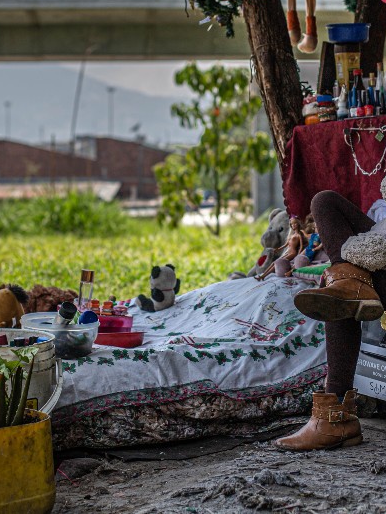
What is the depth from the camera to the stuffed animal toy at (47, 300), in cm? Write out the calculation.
Opposite edges: (28, 298), (78, 296)
Physical size across the line of sight ≈ 27.6 cm
Size in the image = √((78 − 28)² + (298 − 296)²) = 50 px
Focal length ≈ 860 px
Distance = focal length × physical size ÷ size in the image = 860 × 27.6 ÷ 50 = 474.7 cm
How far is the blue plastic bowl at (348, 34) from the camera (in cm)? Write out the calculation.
Opposite edges: (327, 33), (369, 32)
Physical size across the line of sight ≈ 24.9 cm
Size in the image = √((369 − 327)² + (33 − 32)²) = 42 px
Distance = focal length × physical size ÷ size in the image = 860 × 24.9 ÷ 42 = 509.9 cm
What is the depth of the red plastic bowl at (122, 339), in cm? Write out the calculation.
Opposite edges: (95, 339), (143, 339)
Physical size across the line of sight ≈ 23.7 cm
Size in the image = 143 − 95 = 48 px
Distance = focal length × physical size ÷ size in the image = 860 × 23.7 ÷ 48 = 424.6 cm
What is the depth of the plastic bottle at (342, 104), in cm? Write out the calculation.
Opposite edges: (342, 85), (342, 119)
Physical size across the line of sight ≈ 19.0 cm
Size in the image = 119 − 85 = 34 px
Distance = focal length × physical size ÷ size in the image = 860 × 19.0 ÷ 34 = 480.6 cm
